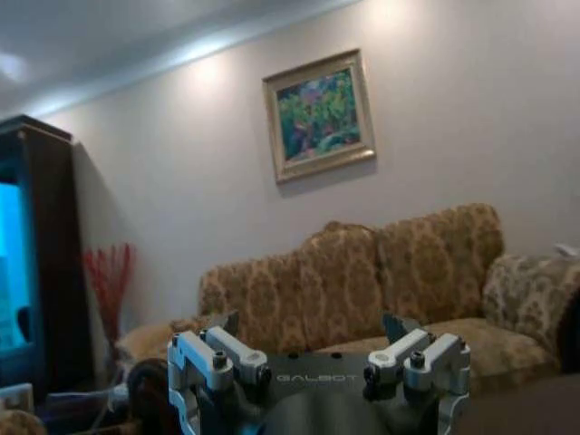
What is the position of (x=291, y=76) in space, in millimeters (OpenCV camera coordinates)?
(-12, -873, 2338)

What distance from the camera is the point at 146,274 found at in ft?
8.10

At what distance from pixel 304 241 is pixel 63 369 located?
2.02 metres

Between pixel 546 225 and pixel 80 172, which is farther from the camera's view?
pixel 80 172

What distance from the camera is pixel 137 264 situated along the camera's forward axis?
248.6 cm

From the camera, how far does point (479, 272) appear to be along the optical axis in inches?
69.42

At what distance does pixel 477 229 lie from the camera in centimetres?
181.3

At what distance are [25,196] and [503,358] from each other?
3146 millimetres

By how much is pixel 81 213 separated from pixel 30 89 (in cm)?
107.9

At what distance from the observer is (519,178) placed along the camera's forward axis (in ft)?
6.81

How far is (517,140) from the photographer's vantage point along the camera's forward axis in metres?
2.09

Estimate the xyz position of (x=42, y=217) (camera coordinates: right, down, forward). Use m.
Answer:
(-1.951, -0.036, 2.273)

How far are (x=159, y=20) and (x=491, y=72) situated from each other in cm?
260.6

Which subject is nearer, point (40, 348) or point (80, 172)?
point (40, 348)

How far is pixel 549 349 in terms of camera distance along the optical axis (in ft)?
3.88

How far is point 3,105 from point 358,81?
332.2cm

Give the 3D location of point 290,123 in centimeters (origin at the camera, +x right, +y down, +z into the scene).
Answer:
(-1.9, -59.2, 234.0)

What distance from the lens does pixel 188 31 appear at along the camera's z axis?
2483mm

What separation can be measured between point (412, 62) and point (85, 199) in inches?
113.70

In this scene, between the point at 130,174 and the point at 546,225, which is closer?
the point at 546,225

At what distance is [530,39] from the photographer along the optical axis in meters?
2.10
